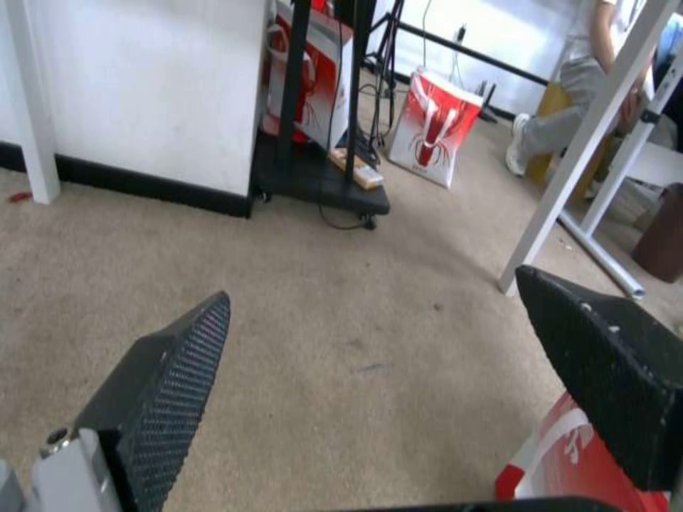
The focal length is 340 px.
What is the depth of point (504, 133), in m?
2.599
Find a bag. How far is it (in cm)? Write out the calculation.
Position in the image: (440, 112)
Edges: (400, 115), (463, 139)
Size in the image = √((463 - 400)² + (139 - 115)²) = 67 px
True size ≈ 26.0 cm
Distance = focal length · true size / size in the image = 340 · 26.0 / 67 = 131.9 cm
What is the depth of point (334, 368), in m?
0.655
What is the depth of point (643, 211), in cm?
204.4
